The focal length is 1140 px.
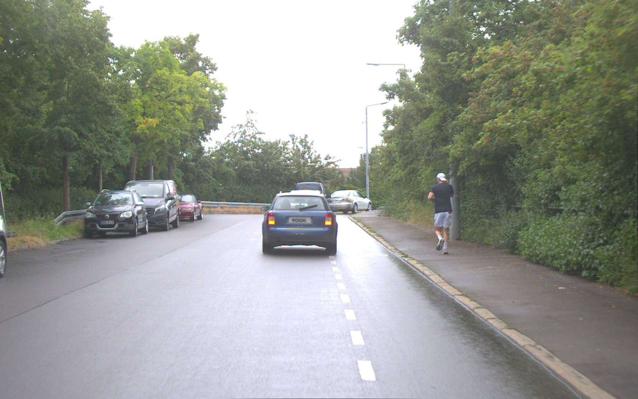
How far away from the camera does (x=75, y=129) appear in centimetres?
3665

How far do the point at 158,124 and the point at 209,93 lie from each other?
192 inches

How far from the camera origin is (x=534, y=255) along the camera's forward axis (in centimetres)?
2092

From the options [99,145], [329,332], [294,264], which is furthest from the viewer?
[99,145]

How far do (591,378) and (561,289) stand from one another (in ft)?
24.3

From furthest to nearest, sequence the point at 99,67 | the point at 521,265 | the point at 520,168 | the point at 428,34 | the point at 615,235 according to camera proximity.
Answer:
the point at 99,67 → the point at 428,34 → the point at 520,168 → the point at 521,265 → the point at 615,235

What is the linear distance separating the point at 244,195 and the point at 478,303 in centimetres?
6424

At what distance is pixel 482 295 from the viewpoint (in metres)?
15.9

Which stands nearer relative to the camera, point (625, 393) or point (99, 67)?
point (625, 393)

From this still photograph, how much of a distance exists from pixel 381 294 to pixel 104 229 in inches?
839

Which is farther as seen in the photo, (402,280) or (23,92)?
(23,92)

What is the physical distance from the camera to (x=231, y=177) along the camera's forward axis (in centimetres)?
7848

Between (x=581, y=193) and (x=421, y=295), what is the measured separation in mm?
4194

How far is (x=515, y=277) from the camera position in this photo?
60.5 feet

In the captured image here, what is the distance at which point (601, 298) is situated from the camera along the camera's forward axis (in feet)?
48.8

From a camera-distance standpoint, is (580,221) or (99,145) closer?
(580,221)

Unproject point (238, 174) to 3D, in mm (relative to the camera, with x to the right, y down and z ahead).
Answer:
(-5392, -1461, 77898)

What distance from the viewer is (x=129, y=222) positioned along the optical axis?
36070 millimetres

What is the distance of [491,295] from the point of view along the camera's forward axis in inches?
626

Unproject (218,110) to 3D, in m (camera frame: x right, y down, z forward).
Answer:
(-5.49, -4.74, 63.70)

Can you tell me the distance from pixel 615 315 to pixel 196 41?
5617 cm

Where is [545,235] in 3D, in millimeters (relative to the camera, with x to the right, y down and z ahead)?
(4172, 729, 20765)

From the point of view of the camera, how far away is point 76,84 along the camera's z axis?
3664 cm
